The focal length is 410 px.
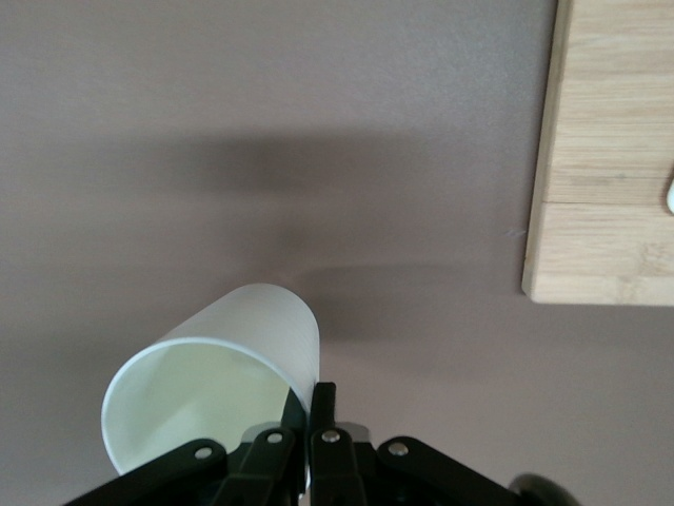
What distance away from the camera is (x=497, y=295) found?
234 millimetres

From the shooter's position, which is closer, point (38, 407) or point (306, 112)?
point (306, 112)

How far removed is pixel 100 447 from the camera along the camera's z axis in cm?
29.1

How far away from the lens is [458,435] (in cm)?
26.6

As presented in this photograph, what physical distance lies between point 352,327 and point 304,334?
67 mm

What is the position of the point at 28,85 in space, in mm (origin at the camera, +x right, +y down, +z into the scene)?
(-165, -90, 215)

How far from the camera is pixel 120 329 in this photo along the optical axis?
25.9 centimetres

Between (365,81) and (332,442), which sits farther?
(365,81)

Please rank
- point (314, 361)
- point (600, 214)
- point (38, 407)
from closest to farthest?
point (314, 361)
point (600, 214)
point (38, 407)

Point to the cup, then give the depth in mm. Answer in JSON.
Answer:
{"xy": [215, 375], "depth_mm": 204}

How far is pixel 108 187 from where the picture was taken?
230mm

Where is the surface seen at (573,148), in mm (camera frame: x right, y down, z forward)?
(112, -51, 194)

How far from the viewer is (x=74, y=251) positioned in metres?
0.24

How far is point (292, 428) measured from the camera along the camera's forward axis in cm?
12.6

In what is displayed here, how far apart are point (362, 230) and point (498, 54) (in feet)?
0.36

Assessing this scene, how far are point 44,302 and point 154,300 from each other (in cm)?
7.3

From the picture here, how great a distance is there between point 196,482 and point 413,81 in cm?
18.9

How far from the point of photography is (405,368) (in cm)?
25.3
